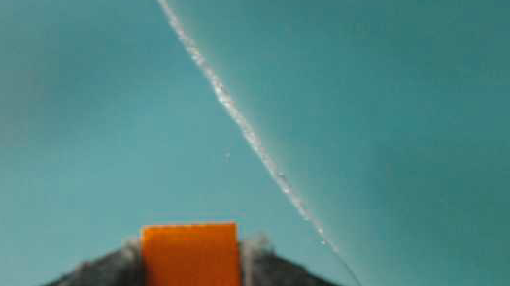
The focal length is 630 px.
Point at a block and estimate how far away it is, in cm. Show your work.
Pixel: (190, 270)
Edge pixels: (145, 275), (240, 270)
Size in pixels = sqrt((240 - 145)**2 + (275 - 270)**2) = 95 px
Real size ~ 2.3 cm
Depth = focal length * real size / size in pixels = 630 * 2.3 / 95 = 15.3 cm
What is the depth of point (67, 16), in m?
0.327
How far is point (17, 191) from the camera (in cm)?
32.4
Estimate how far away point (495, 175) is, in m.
0.319
